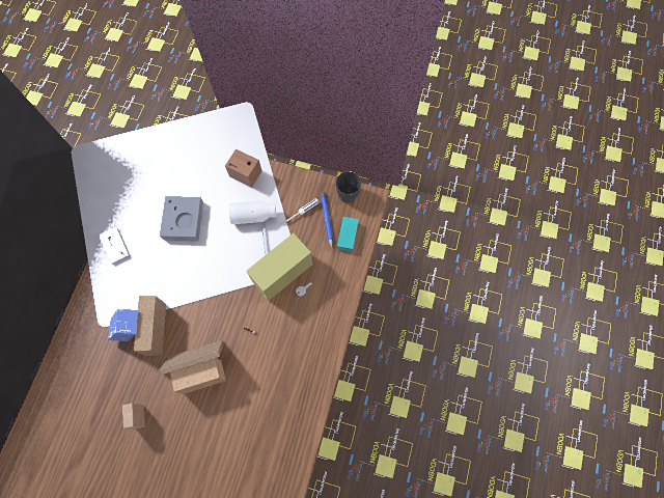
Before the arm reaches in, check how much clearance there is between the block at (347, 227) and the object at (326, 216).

About 1.2 cm.

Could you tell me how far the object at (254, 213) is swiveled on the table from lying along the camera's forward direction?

About 86°.

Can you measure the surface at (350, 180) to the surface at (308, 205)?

About 11.1 cm.

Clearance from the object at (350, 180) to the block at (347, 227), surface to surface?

About 4.0 cm.

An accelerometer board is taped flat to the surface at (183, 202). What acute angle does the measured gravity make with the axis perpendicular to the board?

About 0°.

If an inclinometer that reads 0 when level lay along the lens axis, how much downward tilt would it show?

About 71°.

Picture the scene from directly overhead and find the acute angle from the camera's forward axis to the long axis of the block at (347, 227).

About 13°.

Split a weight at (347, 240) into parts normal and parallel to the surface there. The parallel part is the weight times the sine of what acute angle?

About 0°.

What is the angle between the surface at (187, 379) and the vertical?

About 90°.

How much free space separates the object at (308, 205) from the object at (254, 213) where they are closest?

About 2.1 cm.

